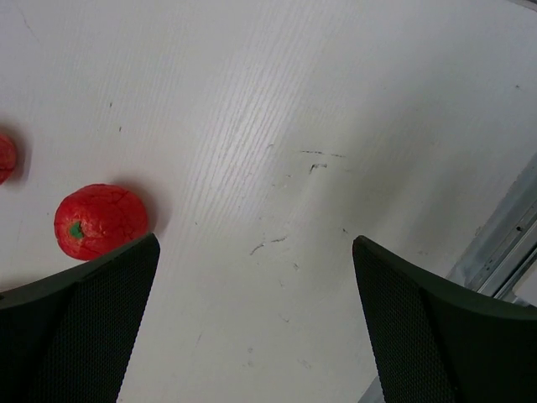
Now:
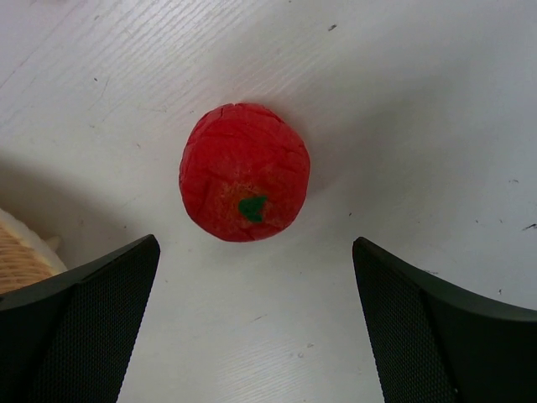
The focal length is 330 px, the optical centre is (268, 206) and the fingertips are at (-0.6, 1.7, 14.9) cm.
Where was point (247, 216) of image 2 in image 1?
[76, 236]
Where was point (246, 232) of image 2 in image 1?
[85, 248]
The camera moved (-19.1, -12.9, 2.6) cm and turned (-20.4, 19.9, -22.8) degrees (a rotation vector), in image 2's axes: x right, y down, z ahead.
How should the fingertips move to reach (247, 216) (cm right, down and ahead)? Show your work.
Match in image 1: (76, 236)
Lens distortion: small
With the camera's turn undone = (76, 236) rotated by (20.4, -19.9, 22.8) degrees = (-122, -39)
Parallax in x = -122 - 247 = -369 px
Pixels from centre = -122 - 268 = -390 px
Depth = (focal length * move right - pixels from centre * move ahead) / parallax = (330 * (-19.1) - (-390) * 2.6) / (-369) = (-6303 - (-1014)) / (-369) = -5289 / (-369) = 14.3 cm
Right of the camera = (x - centre x) * depth / focal length = (247 - 268) * 14.3 / 330 = -0.9 cm
Down from the camera = (y - centre y) * depth / focal length = (216 - 206) * 14.3 / 330 = 0.4 cm
From the fingertips = (right, down, depth) - fingertips = (-0.9, 0.4, 14.3) - (-0.6, 1.7, 14.9) = (-0.3, -1.3, -0.6) cm
Between the fingers? maybe
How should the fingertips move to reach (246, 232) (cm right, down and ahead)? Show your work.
Match in image 1: (85, 248)
Lens distortion: small
With the camera's turn undone = (85, 248) rotated by (20.4, -19.9, 22.8) degrees = (-107, -13)
Parallax in x = -107 - 246 = -353 px
Pixels from centre = -107 - 268 = -375 px
Depth = (focal length * move right - pixels from centre * move ahead) / parallax = (330 * (-19.1) - (-375) * 2.6) / (-353) = (-6303 - (-975)) / (-353) = -5328 / (-353) = 15.1 cm
Right of the camera = (x - centre x) * depth / focal length = (246 - 268) * 15.1 / 330 = -1.0 cm
Down from the camera = (y - centre y) * depth / focal length = (232 - 206) * 15.1 / 330 = 1.2 cm
From the fingertips = (right, down, depth) - fingertips = (-1.0, 1.2, 15.1) - (-0.6, 1.7, 14.9) = (-0.4, -0.5, 0.2) cm
Between the fingers? yes
